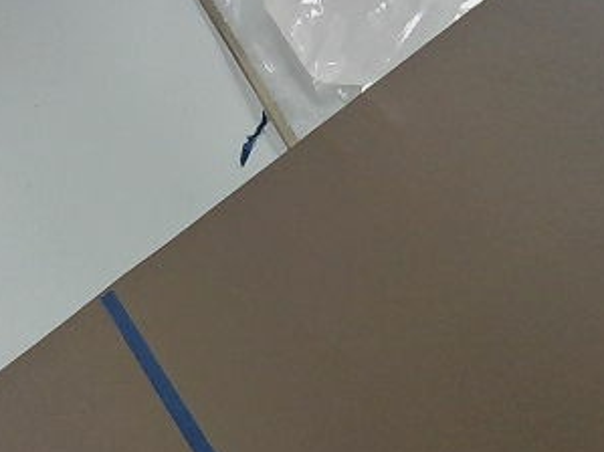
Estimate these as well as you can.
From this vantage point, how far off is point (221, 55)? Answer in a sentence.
Point (221, 55) lies at roughly 812 millimeters from the camera.

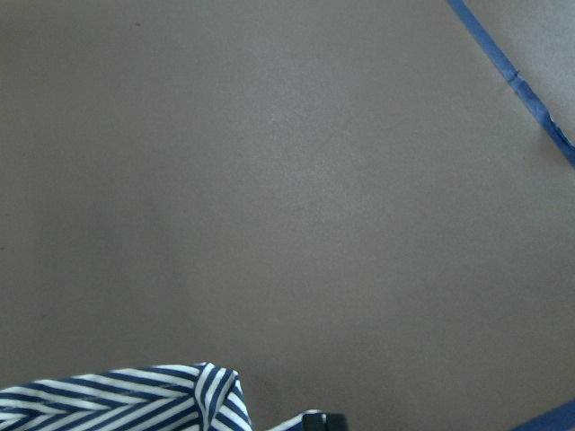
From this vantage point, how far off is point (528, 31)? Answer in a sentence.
Point (528, 31) lies at roughly 279 millimeters from the camera.

